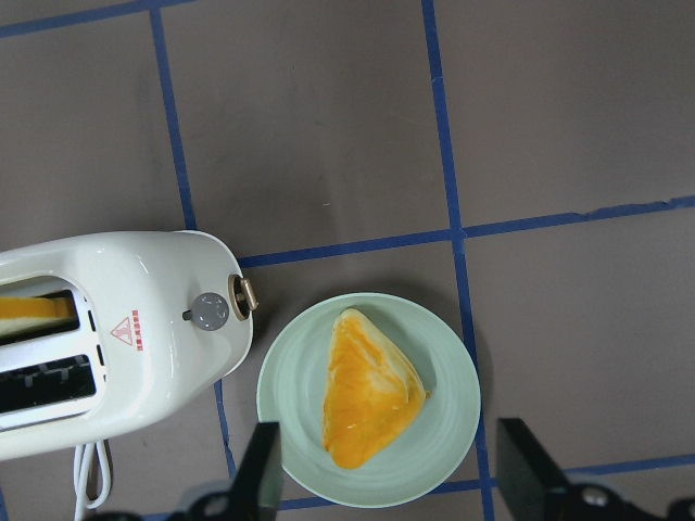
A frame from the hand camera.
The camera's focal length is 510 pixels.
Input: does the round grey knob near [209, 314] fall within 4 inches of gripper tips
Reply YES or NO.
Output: NO.
